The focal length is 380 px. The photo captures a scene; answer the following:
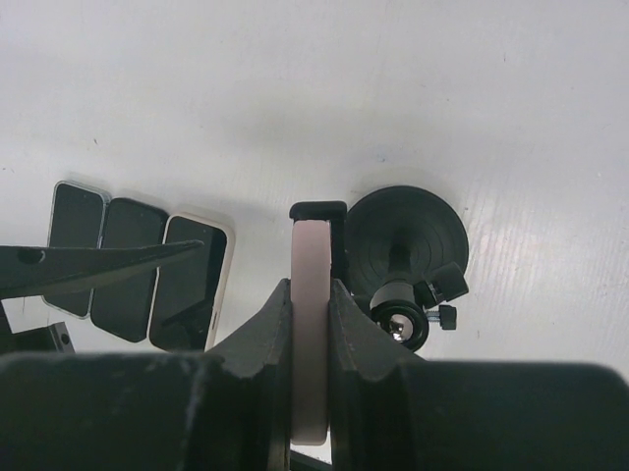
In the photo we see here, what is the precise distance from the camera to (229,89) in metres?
0.373

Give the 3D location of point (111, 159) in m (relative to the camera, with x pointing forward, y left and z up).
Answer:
(0.418, 0.224, 0.089)

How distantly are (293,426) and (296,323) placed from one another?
2.8cm

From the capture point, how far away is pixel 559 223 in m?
0.305

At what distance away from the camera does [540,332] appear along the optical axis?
0.315 meters

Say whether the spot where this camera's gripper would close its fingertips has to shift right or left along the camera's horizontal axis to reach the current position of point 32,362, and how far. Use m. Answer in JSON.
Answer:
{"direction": "left", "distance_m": 0.024}

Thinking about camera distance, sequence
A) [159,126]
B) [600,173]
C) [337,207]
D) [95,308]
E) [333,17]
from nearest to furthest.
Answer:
[337,207] < [600,173] < [333,17] < [159,126] < [95,308]

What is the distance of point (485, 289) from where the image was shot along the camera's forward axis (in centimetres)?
32.5

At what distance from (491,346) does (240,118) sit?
1.021 ft

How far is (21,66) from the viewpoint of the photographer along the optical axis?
44.3cm

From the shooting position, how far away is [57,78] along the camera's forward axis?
1.410ft

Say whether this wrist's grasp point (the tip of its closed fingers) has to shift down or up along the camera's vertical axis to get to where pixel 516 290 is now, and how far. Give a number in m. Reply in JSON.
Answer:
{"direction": "down", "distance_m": 0.024}

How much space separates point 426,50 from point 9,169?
0.491m

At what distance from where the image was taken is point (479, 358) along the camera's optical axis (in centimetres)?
33.0

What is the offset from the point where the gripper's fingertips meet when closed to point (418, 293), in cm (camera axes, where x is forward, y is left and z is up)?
(12.5, -7.5, -2.1)

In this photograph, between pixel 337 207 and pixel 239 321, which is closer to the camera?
pixel 337 207

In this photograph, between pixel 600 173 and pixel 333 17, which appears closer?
pixel 600 173

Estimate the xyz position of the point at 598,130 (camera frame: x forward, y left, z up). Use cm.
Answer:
(29.3, -21.8, 8.6)

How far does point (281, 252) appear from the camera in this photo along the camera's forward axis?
0.372 metres

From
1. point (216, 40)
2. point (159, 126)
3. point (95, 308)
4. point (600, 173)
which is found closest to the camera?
point (600, 173)

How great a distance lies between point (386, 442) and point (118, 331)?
0.447 metres

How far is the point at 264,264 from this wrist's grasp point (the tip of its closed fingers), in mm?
234

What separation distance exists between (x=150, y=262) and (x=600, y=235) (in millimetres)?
325

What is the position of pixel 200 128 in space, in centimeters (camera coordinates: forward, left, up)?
(38.5, 11.7, 11.4)

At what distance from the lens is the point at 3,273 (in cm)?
15.1

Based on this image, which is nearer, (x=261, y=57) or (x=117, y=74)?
(x=261, y=57)

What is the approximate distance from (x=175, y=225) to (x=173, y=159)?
0.069 meters
